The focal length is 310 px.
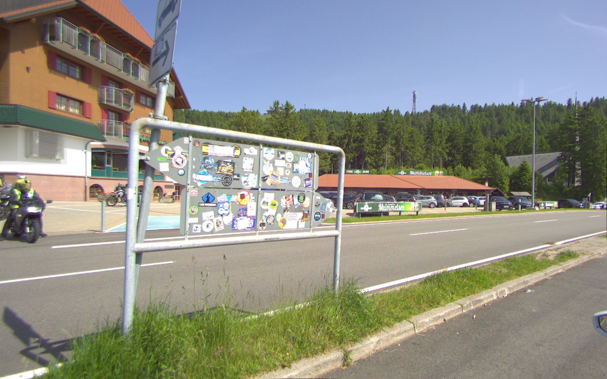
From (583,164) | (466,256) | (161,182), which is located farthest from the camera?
(583,164)

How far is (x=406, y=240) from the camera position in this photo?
922 cm

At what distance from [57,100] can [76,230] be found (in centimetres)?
2098

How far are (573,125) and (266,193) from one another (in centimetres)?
9720

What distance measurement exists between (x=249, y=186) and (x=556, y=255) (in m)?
7.48

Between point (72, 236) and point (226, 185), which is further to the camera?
point (72, 236)

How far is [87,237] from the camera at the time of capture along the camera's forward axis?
29.8 feet

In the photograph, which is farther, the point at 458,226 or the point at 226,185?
the point at 458,226

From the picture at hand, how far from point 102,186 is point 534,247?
32.4m

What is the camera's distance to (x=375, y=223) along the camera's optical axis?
46.2 feet

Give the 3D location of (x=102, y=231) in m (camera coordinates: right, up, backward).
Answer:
(-6.70, -1.26, -10.23)

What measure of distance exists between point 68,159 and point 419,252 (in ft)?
88.9

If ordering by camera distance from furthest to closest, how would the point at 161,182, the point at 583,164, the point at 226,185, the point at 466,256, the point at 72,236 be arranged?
the point at 583,164, the point at 72,236, the point at 466,256, the point at 226,185, the point at 161,182

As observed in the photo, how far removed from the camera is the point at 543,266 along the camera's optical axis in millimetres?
6030

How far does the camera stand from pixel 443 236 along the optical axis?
10408mm

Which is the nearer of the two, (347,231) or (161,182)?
(161,182)

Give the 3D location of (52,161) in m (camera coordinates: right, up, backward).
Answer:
(-18.59, 2.15, -22.83)

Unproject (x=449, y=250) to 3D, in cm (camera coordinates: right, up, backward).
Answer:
(356, -141, -775)

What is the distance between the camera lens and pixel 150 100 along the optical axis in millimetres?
2099

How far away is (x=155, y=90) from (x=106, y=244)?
743cm

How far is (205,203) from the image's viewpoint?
2.31 meters

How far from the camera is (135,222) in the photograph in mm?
2050

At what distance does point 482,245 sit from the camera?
8.67 m
